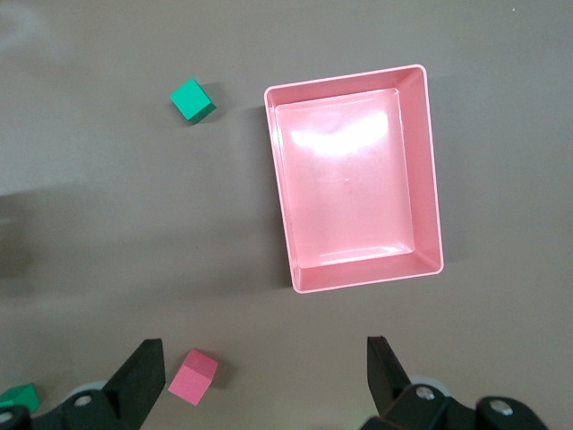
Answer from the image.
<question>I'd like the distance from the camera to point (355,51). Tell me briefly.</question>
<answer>Approximately 23.4 in.</answer>
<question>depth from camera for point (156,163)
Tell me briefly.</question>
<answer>Around 24.6 in.</answer>
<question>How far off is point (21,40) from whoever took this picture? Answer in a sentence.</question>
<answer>The depth is 23.4 in.</answer>
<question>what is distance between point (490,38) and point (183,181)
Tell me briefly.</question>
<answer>23.2 in or so.</answer>
